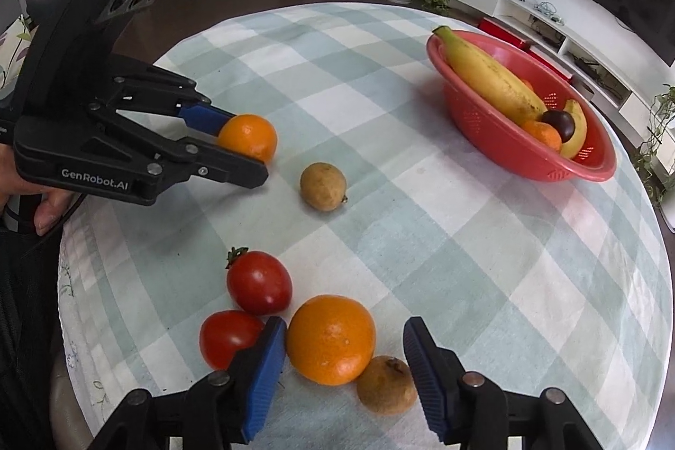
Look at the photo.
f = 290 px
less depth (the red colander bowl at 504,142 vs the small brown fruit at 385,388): small brown fruit
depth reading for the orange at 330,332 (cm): 10.7
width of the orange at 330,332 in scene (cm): 3.6
